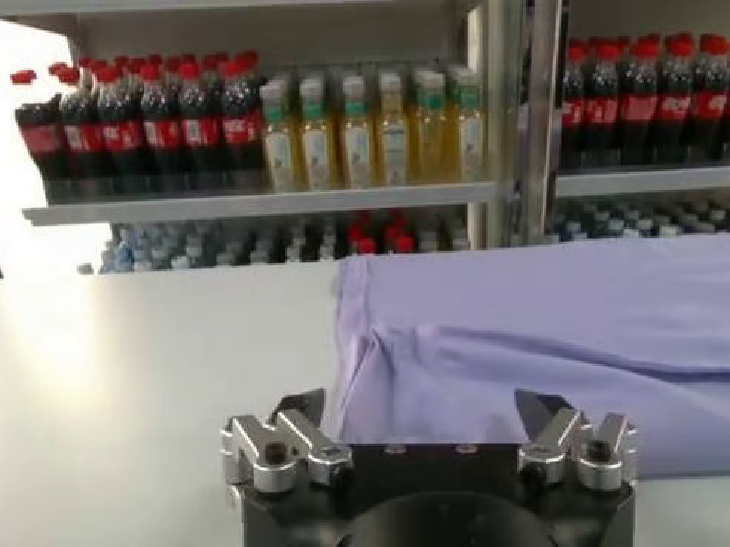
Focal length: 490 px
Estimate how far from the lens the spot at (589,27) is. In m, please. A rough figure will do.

Approx. 1.15 metres

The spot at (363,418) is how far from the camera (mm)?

Approx. 253 millimetres

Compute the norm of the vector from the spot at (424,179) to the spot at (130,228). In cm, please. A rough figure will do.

Approx. 74 centimetres

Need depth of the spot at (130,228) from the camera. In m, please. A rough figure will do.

Approx. 1.22 metres

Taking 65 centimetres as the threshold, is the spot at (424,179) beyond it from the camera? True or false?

True

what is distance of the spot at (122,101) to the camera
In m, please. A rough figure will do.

Approx. 0.89 metres

